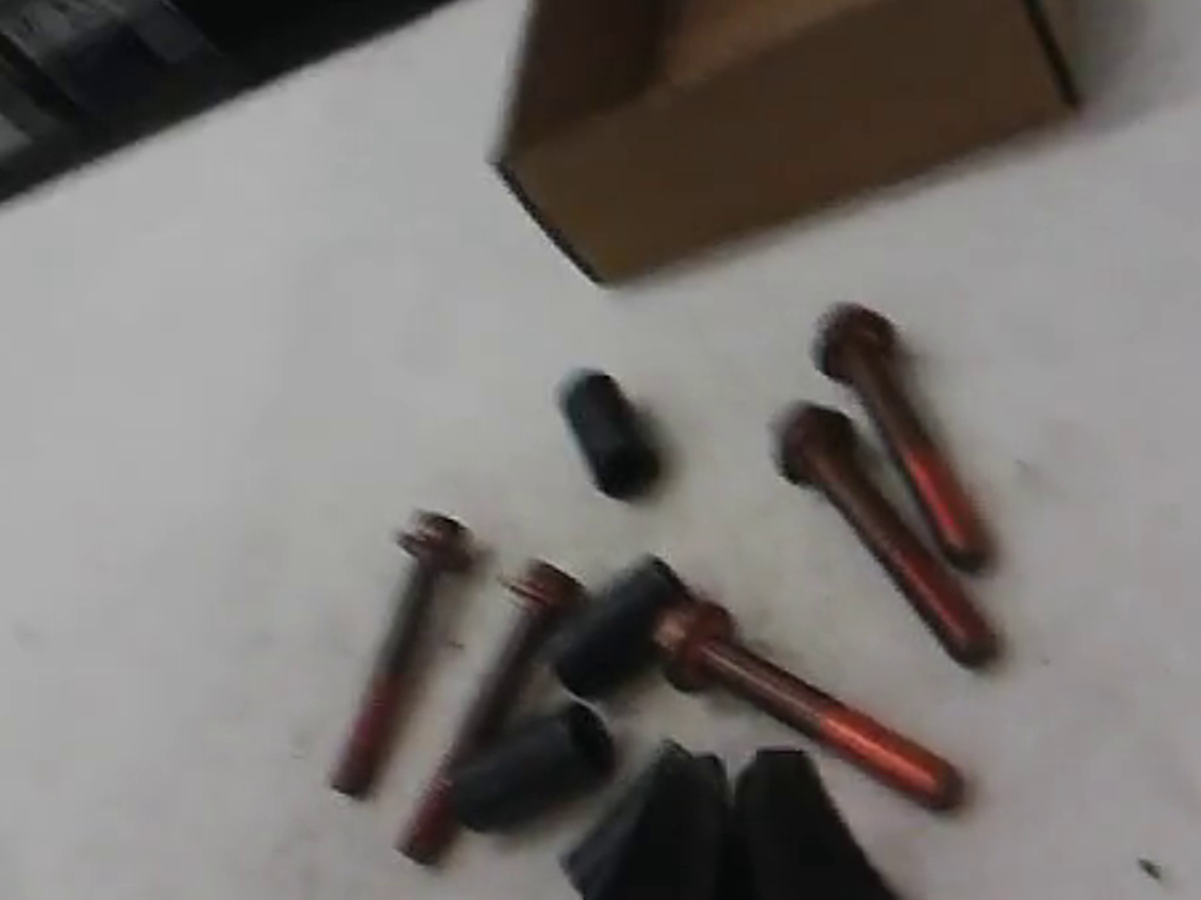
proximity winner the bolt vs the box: bolt
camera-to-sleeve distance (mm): 281
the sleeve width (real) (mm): 20
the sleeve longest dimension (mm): 39
